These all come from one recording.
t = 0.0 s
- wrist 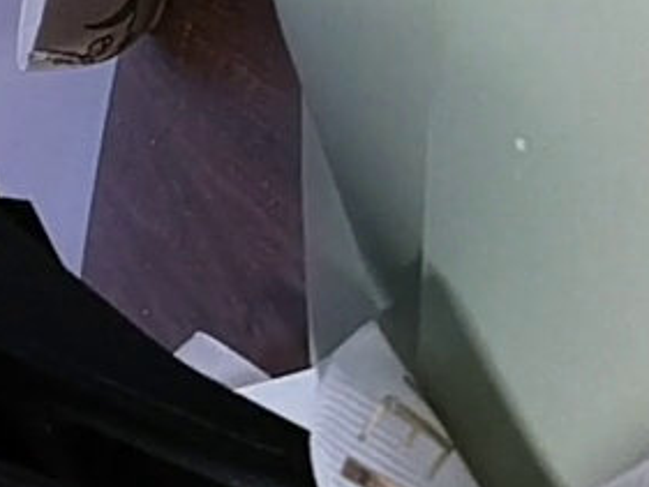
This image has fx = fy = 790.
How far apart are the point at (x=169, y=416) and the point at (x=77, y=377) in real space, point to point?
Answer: 0.014 metres.
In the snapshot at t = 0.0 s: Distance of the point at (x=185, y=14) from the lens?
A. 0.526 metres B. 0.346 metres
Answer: B
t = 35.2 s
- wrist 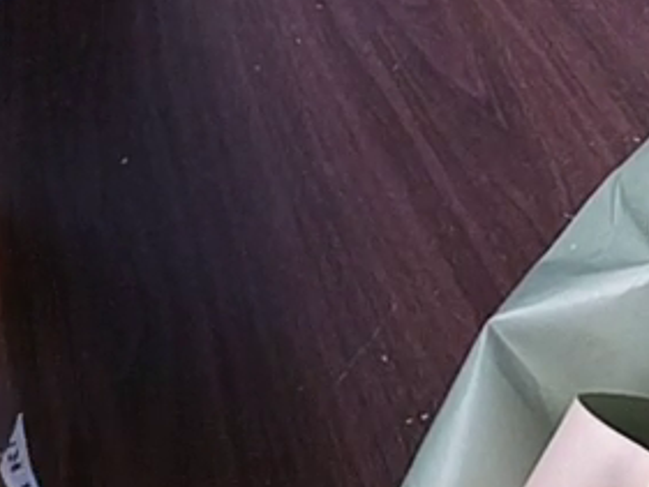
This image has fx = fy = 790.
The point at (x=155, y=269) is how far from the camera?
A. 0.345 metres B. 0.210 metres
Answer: A
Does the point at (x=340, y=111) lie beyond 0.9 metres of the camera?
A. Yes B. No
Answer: B
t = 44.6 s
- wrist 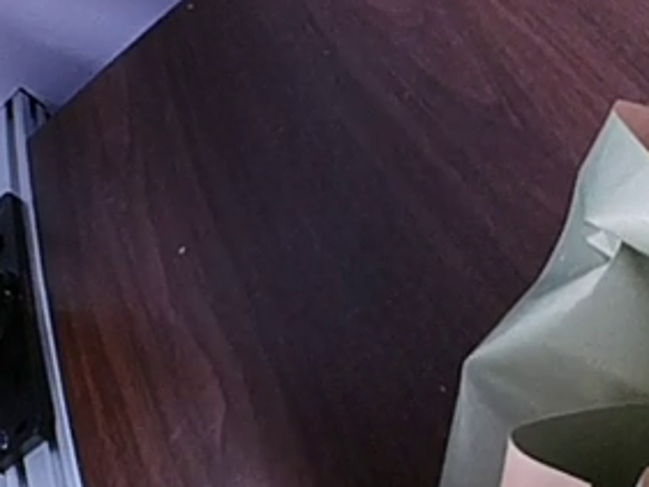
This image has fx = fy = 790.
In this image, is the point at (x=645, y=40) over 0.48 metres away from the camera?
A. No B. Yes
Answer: A
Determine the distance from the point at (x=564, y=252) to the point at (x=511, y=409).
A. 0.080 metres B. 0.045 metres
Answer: B
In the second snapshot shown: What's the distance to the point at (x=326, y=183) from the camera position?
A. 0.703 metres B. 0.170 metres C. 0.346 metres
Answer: C
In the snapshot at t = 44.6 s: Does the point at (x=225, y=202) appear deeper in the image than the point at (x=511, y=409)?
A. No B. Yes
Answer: B
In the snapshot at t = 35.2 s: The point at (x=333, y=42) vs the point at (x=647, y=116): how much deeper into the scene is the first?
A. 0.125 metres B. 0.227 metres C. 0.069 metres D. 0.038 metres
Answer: C
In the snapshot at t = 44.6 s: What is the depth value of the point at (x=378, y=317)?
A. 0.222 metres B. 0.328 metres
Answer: B
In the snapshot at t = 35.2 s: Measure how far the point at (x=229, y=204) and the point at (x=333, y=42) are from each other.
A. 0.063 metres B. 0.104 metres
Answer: B
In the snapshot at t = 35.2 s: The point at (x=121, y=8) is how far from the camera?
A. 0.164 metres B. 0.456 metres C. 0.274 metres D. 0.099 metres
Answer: B
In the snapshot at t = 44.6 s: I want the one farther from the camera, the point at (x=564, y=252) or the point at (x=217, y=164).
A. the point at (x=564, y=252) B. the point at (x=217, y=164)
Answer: B
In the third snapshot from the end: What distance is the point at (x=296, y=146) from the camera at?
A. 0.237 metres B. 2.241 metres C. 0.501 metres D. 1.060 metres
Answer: A
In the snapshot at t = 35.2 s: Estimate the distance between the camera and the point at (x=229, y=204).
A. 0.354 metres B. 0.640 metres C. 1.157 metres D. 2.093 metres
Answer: A
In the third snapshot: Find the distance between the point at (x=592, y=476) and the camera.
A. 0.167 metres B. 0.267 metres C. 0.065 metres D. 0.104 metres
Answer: A
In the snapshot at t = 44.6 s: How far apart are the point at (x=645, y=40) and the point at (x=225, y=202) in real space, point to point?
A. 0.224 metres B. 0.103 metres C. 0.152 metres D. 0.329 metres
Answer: A
